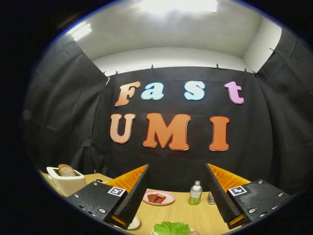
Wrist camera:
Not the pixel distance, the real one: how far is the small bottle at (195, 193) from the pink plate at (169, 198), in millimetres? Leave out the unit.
200
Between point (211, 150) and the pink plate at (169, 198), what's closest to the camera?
pink plate at (169, 198)
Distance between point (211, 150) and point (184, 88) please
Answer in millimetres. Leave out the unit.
683
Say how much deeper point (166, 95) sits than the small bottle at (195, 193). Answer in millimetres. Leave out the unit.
648
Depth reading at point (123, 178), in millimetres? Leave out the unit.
103
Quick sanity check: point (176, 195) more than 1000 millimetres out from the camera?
No.
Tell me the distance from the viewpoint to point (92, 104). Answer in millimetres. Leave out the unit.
1192
